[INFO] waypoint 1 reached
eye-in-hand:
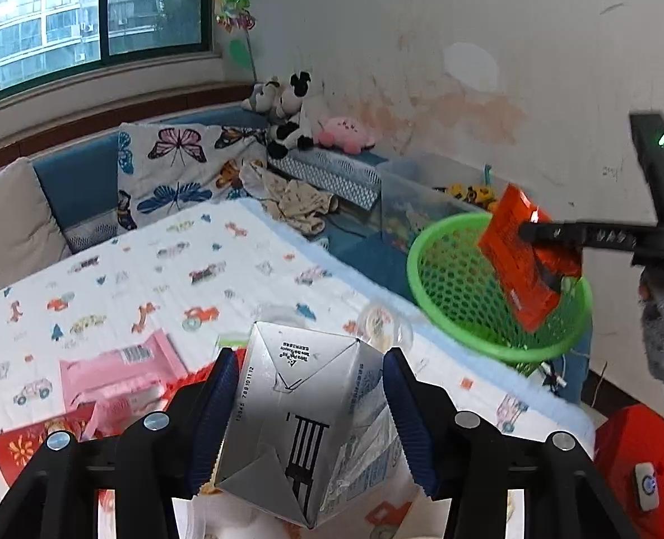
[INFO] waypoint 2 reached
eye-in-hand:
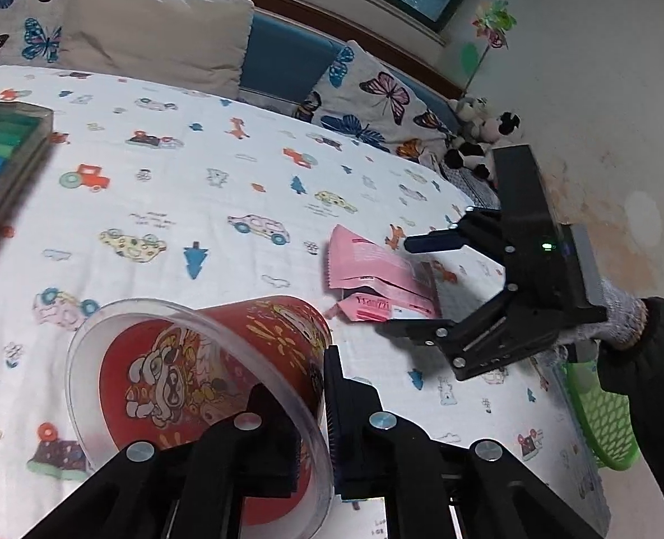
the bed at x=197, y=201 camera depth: 26.9 centimetres
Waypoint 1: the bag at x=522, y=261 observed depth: 26.8 centimetres
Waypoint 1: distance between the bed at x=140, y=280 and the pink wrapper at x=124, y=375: 19.2 centimetres
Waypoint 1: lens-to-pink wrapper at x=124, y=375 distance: 25.3 centimetres
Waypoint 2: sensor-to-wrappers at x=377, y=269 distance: 26.4 centimetres
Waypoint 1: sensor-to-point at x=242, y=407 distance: 10.8 centimetres
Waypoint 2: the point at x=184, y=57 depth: 77.5 centimetres
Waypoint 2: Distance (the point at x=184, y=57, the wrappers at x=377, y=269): 90.4 centimetres
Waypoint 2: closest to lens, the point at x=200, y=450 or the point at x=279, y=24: the point at x=200, y=450
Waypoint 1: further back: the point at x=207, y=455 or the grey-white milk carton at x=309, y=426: the grey-white milk carton at x=309, y=426
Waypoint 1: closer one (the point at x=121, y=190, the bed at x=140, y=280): the bed at x=140, y=280
